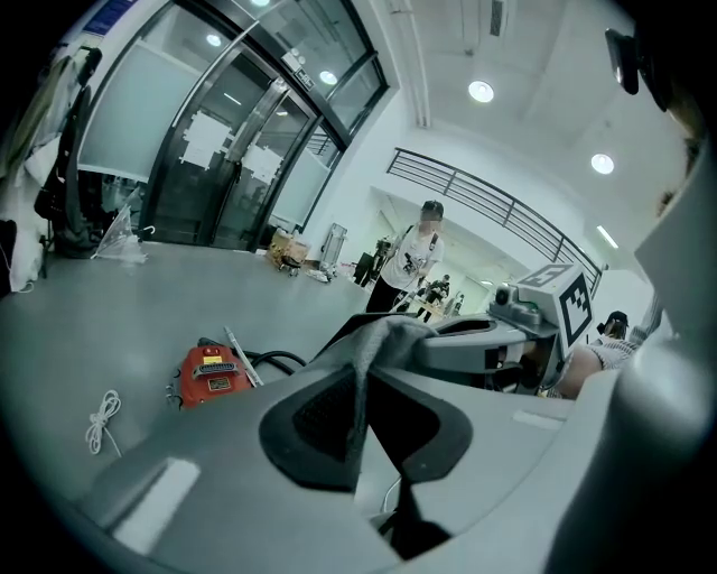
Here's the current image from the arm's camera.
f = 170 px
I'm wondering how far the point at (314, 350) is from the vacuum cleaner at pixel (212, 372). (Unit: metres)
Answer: 1.016
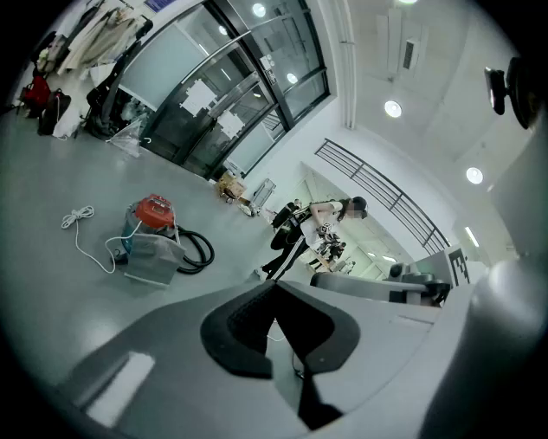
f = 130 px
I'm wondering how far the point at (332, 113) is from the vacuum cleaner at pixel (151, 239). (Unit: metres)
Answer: 5.421
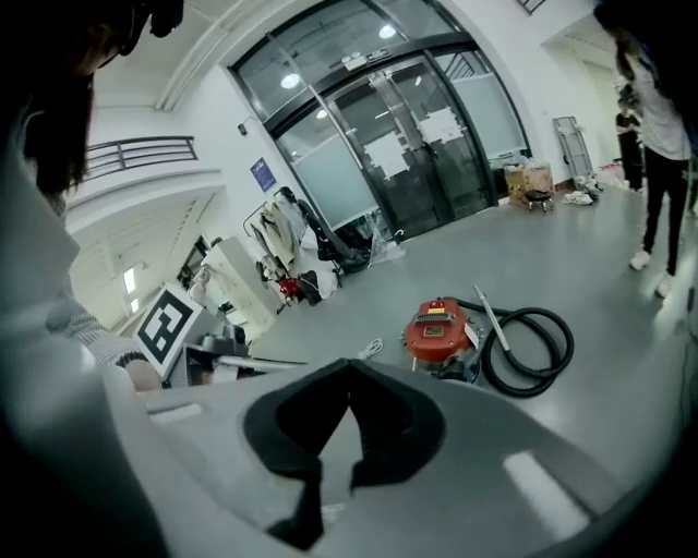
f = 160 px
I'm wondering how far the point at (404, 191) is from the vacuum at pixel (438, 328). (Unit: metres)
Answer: 2.224
